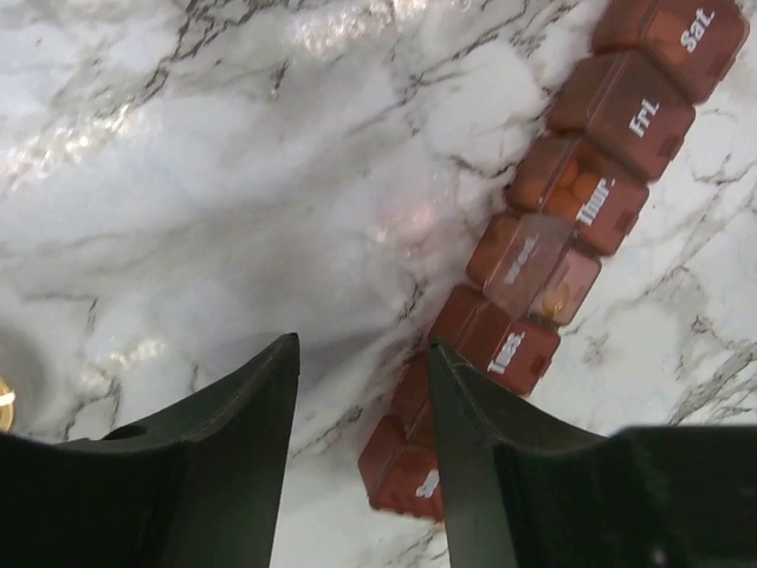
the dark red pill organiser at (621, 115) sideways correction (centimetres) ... right: 8
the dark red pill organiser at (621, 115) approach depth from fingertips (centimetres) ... 5
